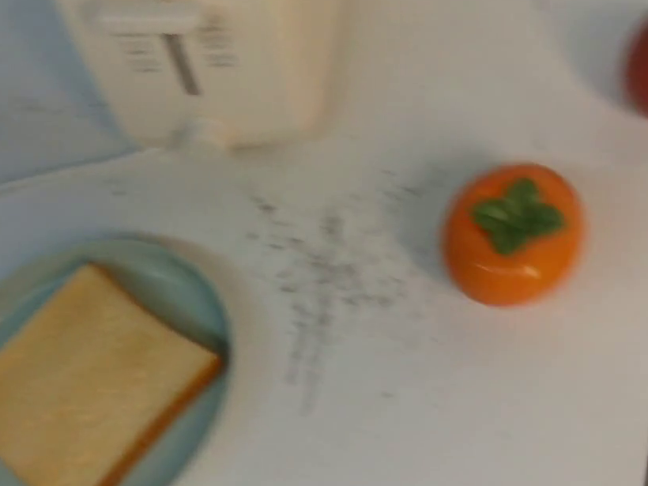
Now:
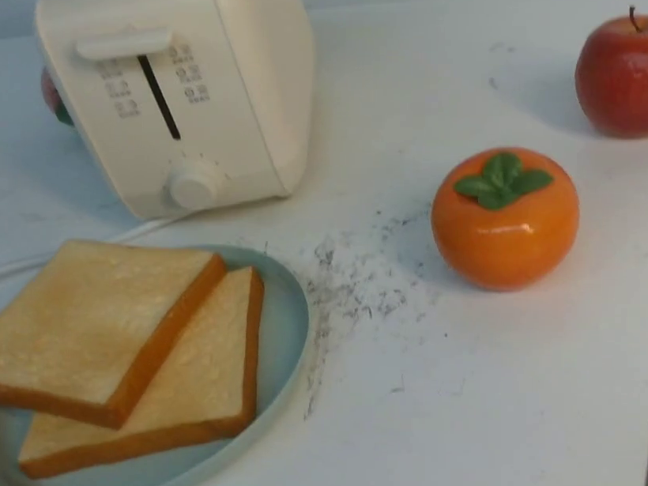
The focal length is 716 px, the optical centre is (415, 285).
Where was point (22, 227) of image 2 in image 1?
[18, 117]
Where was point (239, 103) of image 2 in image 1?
[261, 73]
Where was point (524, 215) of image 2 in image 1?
[530, 260]
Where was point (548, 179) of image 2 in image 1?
[559, 224]
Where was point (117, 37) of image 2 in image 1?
[137, 9]
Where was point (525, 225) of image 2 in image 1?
[530, 269]
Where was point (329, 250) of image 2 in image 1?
[334, 216]
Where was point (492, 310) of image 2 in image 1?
[485, 320]
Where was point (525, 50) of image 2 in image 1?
out of view
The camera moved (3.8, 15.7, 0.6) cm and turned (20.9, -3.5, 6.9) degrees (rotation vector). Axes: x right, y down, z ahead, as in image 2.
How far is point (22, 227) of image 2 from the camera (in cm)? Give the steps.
In image 1: (18, 117)
Lens distortion: small
Corrected for the turn = (18, 117) rotated by (-20.9, 3.5, -6.9) degrees = (75, 427)
Disparity in y = 427 − 227 = 200 px
Pixels from centre = 427 − 285 = 142 px
Depth = (focal length × move down − pixels from centre × move ahead) / disparity = (716 × 15.7 − 142 × 0.6) / 200 = (11241.2 − 85.2) / 200 = 11156 / 200 = 55.8 cm
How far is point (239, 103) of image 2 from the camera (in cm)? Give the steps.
In image 1: (261, 73)
Lens distortion: small
Corrected for the turn = (261, 73) rotated by (-20.9, 3.5, -6.9) degrees = (303, 357)
Disparity in y = 357 − 103 = 254 px
Pixels from centre = 357 − 285 = 72 px
Depth = (focal length × move down − pixels from centre × move ahead) / disparity = (716 × 15.7 − 72 × 0.6) / 254 = (11241.2 − 43.2) / 254 = 11198 / 254 = 44.1 cm
